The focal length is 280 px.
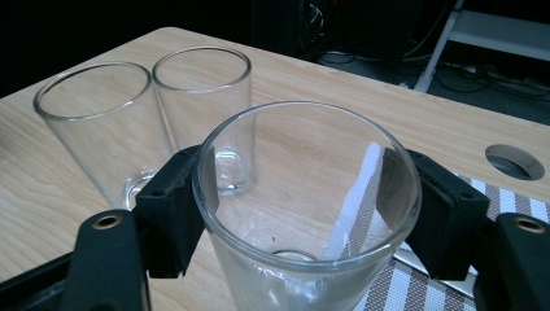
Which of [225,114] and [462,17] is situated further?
[462,17]

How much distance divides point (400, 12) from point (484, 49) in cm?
73.2

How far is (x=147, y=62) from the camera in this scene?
0.411m

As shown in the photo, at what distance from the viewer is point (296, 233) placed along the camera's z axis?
160 millimetres

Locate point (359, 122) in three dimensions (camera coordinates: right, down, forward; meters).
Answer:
(0.029, -0.011, 0.096)

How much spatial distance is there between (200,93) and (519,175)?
29.7 cm

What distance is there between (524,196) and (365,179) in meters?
0.233

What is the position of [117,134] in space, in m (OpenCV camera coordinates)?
(-0.086, -0.012, 0.154)

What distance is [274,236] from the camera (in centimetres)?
16.0

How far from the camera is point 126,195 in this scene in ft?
0.619

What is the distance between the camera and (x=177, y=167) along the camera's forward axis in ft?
0.268

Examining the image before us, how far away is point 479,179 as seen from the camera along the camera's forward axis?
0.847 feet

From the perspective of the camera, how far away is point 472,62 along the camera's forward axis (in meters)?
1.708

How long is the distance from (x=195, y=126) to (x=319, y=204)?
0.093m

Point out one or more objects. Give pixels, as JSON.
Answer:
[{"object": "clear glass", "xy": [286, 219]}]

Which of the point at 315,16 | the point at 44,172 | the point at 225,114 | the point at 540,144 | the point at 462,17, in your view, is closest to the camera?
the point at 225,114

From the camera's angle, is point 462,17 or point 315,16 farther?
point 315,16

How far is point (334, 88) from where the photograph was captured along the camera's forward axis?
36.5 cm
